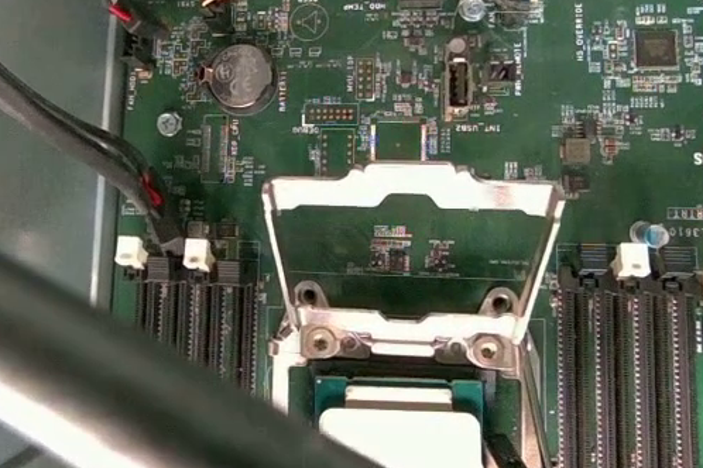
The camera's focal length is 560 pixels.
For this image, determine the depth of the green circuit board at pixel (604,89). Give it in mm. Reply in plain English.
The distance between the lens and the green circuit board at pixel (604,89) is 161 mm.
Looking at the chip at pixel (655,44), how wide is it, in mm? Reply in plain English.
The chip at pixel (655,44) measures 11 mm across.
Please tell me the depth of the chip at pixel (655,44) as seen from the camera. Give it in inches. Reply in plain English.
The estimated depth of the chip at pixel (655,44) from the camera is 6.3 in.
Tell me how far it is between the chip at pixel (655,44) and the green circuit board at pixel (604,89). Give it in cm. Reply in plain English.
In the real scene, the chip at pixel (655,44) and the green circuit board at pixel (604,89) are separated by 2.0 cm, point to point.
